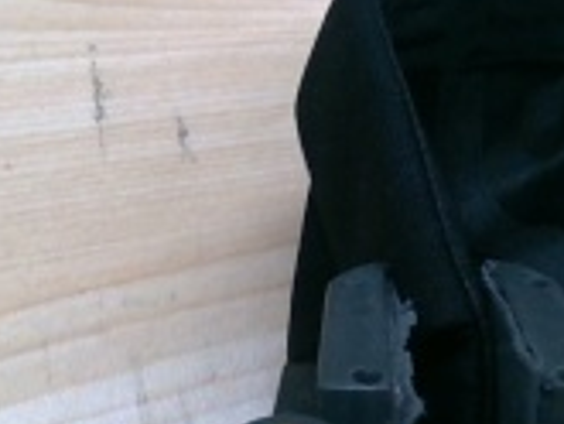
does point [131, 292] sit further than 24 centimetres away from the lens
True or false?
False.

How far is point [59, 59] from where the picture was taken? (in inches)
Roughly 8.7 inches.

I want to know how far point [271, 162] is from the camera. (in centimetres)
Roughly 20.0 centimetres.

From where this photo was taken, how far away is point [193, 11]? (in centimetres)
Roughly 23.3 centimetres.

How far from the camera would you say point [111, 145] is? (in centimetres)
Roughly 20.3 centimetres.

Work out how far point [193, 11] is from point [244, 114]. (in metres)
Roughly 0.043 metres.

